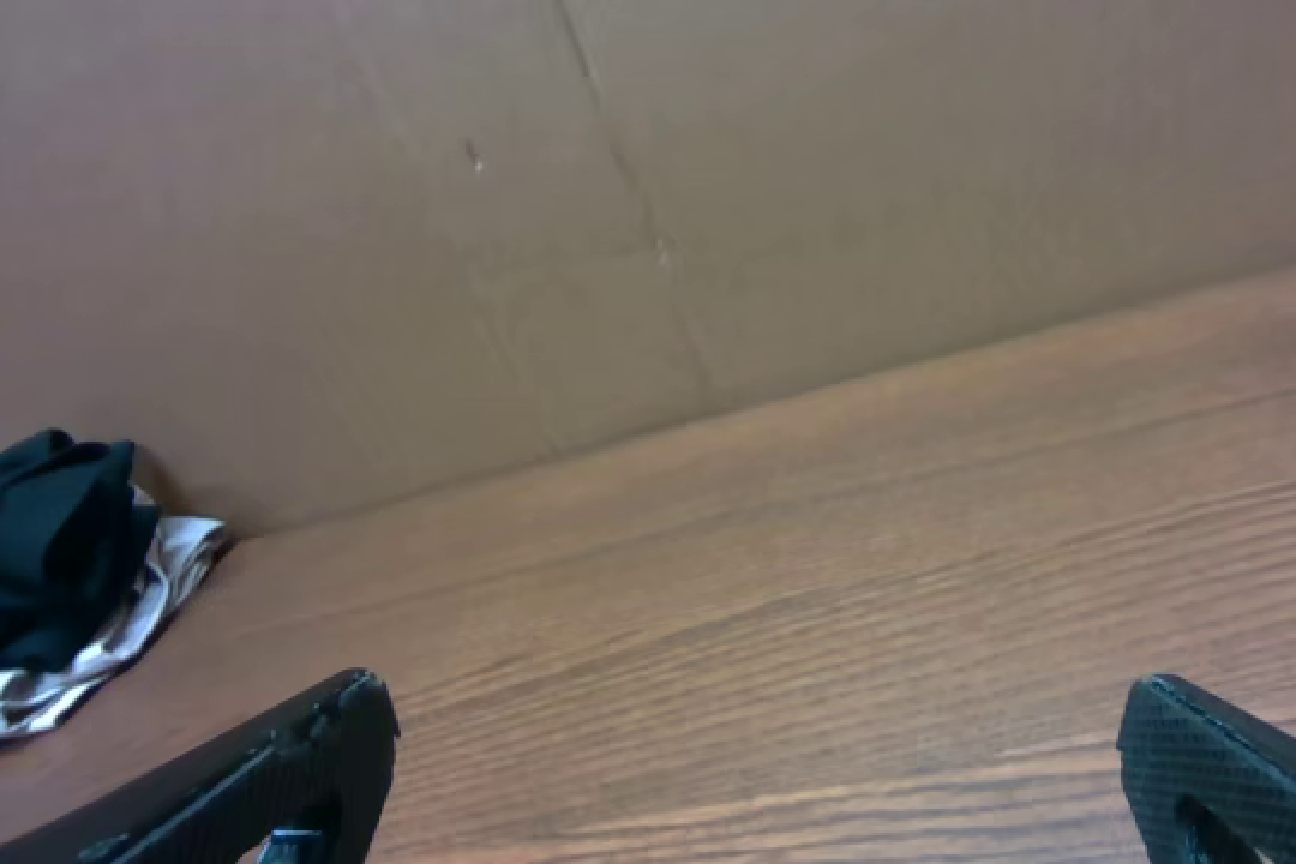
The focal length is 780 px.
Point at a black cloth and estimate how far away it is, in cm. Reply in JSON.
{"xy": [73, 526], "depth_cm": 56.3}
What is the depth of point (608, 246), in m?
0.594
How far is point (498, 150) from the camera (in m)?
0.559
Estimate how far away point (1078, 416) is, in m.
0.479
